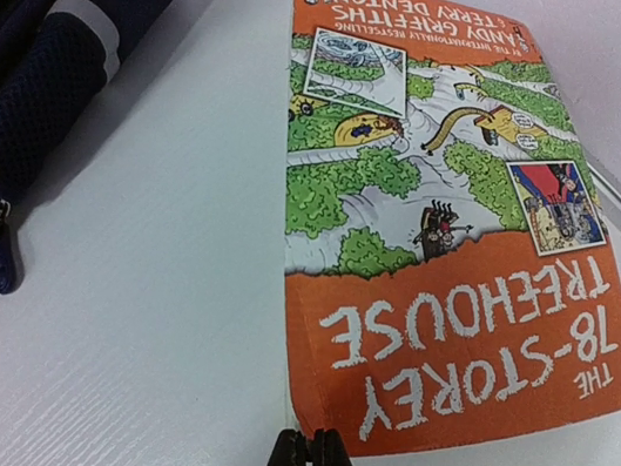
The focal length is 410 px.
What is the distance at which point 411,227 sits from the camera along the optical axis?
11.9 cm

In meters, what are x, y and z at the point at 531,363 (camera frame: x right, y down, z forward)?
(0.067, 0.039, 0.106)

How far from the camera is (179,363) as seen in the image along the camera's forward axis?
0.130 metres

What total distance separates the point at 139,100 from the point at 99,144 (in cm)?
2.9

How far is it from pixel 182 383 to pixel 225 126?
0.107 m

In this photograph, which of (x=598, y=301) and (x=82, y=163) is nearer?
(x=598, y=301)

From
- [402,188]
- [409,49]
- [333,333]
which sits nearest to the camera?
[333,333]

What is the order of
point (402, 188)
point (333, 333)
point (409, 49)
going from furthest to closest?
point (409, 49) → point (402, 188) → point (333, 333)

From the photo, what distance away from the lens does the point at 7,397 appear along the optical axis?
118mm

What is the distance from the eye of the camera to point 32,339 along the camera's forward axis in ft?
0.419

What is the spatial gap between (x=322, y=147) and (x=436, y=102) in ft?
0.167

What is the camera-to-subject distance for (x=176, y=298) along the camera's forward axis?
0.139 metres

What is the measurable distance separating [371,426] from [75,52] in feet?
0.540

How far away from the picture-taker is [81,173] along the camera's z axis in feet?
0.516

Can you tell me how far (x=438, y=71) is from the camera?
0.150 m

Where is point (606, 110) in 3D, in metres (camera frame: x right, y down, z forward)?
(0.167, -0.070, 0.180)

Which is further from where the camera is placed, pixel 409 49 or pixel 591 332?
pixel 409 49

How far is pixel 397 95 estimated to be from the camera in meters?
0.141

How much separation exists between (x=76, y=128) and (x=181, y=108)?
0.053 m

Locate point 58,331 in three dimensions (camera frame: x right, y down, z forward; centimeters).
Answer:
(-9.6, 3.7, 13.0)

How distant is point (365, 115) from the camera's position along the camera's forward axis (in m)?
0.136

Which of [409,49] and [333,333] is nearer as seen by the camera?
[333,333]

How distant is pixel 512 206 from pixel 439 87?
0.055 m
